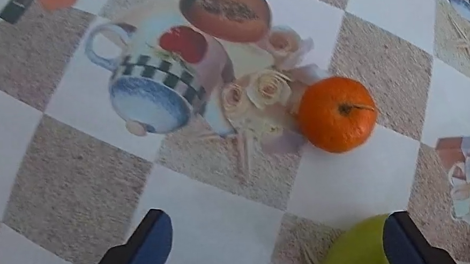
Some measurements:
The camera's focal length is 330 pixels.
The orange at (338, 112) is approximately 0.04 m in width.
